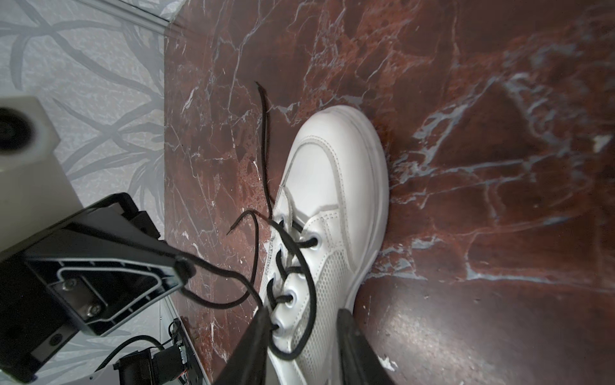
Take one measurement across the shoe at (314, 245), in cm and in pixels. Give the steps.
Actual span ≈ 7.7 cm
Edges: (272, 234), (373, 260)
Span in pixels = √((373 - 272)² + (260 - 234)²) = 104 px
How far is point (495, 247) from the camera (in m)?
0.11
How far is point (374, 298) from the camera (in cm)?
16.6
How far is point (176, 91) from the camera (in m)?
0.52
